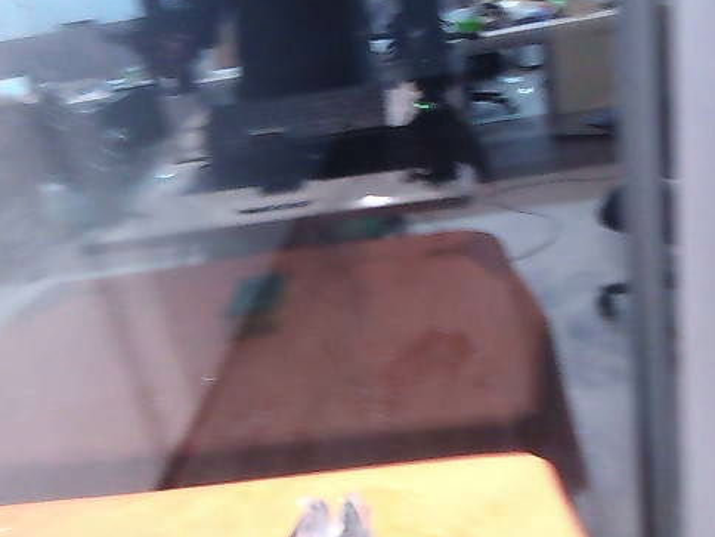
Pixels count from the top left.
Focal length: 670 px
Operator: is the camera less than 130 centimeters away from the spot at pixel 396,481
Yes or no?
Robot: yes
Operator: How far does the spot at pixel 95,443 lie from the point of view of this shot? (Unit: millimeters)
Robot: about 690 millimeters
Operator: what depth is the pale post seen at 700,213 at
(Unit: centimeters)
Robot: about 41.1 centimeters
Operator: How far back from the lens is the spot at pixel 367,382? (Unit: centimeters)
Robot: about 70.0 centimeters
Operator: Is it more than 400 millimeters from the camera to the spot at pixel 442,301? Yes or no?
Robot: yes
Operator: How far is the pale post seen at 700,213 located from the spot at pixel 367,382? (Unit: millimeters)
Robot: about 386 millimeters
